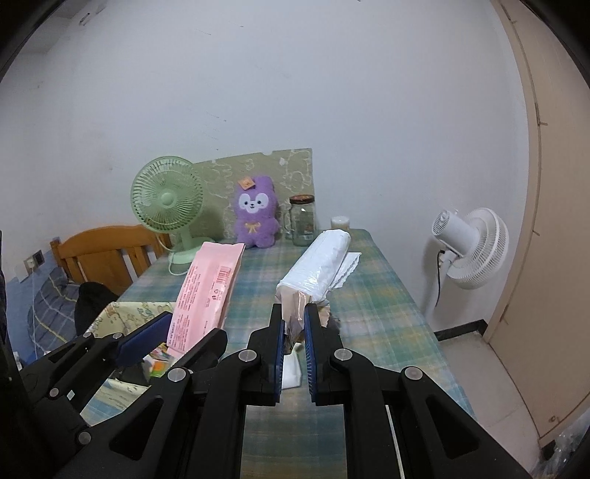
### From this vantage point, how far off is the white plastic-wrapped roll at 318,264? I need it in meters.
0.140

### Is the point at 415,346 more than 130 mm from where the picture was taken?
yep

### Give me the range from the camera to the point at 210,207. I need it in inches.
29.3

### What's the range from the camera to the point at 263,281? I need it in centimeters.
51.3

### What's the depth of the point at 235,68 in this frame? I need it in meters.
0.531

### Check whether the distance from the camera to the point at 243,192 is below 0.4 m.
nope

